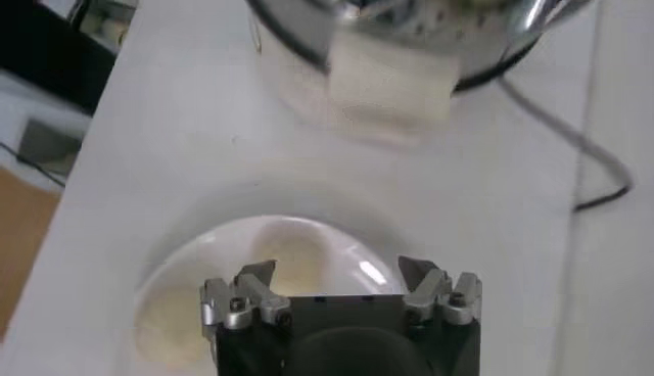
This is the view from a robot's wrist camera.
Prompt: is point (559, 185) further away than 100 cm from cam
Write 1 for yes and 0 for no.
Response: 0

Prompt: Is the plate at (164, 295) or point (496, 213) the nearer one?
Response: The plate at (164, 295)

Prompt: Find the difference in distance from the camera, point (75, 113) versus point (90, 249).
Response: Approximately 50.8 cm

Prompt: Point (287, 202): less than 20 cm from camera? Write 1 for yes and 0 for no.
Response: 0

